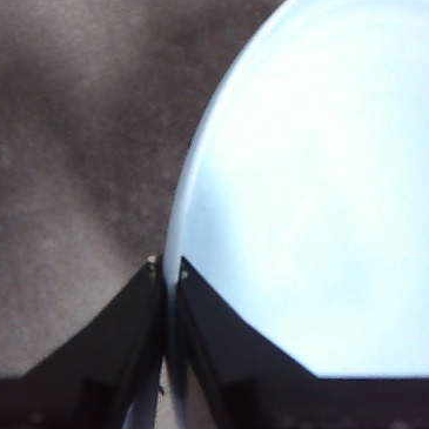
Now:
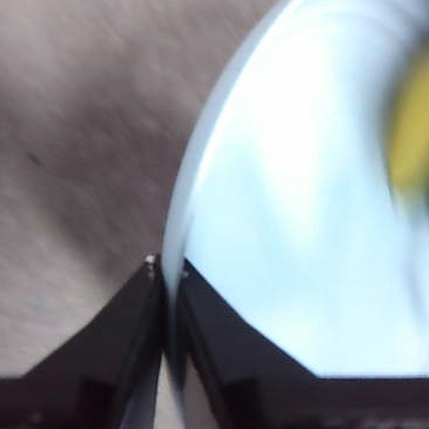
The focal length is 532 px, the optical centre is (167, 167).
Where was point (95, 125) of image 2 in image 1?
hidden
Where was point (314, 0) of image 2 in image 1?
moved
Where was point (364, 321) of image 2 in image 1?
out of view
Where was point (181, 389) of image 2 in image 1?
on the gripper
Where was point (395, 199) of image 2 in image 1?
out of view
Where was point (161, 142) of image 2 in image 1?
hidden
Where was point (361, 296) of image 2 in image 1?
out of view
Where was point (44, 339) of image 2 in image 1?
hidden
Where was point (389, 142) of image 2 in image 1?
out of view
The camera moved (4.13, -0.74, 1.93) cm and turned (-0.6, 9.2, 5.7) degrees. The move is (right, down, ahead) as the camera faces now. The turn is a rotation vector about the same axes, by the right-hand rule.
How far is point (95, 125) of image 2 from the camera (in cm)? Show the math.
In image 1: hidden, so can't triangulate
Estimated depth ≈ 27.6 cm
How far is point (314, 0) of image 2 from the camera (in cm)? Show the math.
In image 1: it moved, so can't triangulate
Estimated depth ≈ 15.4 cm
